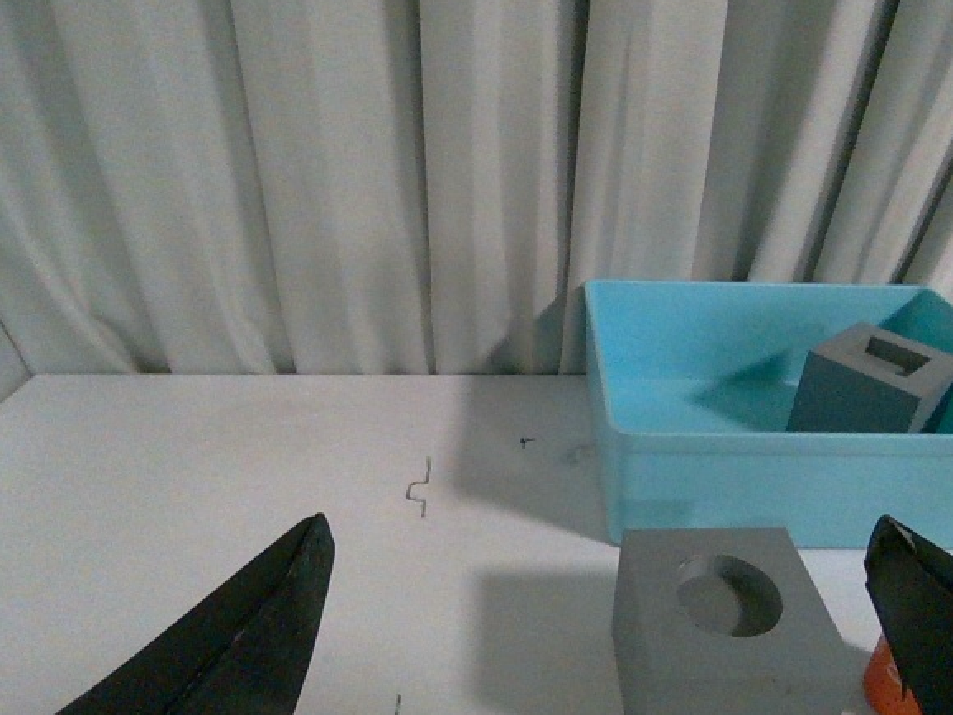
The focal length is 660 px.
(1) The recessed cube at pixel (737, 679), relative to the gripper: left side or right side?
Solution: My answer: right.
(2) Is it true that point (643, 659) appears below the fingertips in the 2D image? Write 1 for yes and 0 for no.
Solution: 1.
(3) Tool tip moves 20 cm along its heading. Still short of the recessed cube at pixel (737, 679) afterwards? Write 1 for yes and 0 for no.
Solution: 0
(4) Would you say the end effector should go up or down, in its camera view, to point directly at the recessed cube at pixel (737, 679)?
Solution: Down in the wrist-cam view.
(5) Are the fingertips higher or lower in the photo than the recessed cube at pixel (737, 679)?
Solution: The fingertips are higher in the photo.
